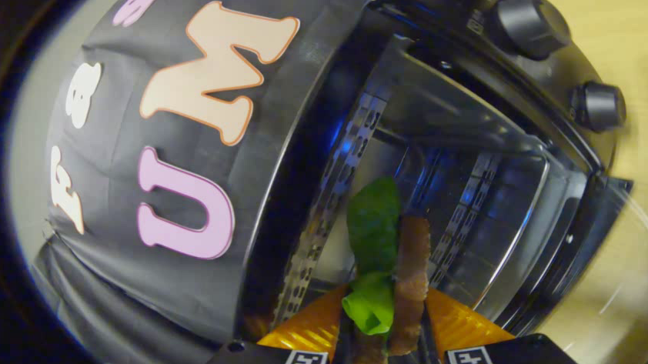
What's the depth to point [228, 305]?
Close to 25.7 inches.
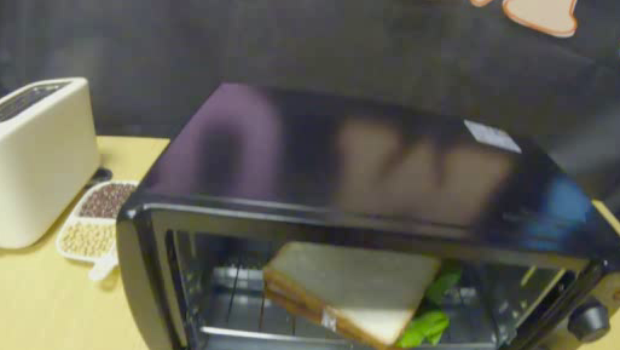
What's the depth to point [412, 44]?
Close to 24.1 inches.
